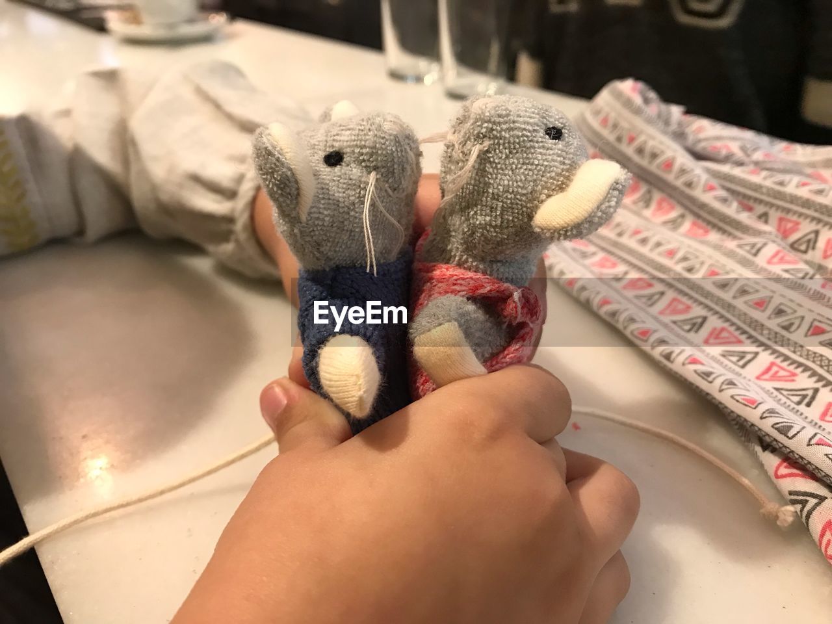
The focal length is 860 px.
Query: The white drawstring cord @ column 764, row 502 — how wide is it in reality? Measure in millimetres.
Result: 3
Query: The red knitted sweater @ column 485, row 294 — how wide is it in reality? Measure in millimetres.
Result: 37
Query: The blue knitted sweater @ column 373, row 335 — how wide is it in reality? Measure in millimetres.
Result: 30
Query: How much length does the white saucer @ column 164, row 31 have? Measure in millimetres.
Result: 115
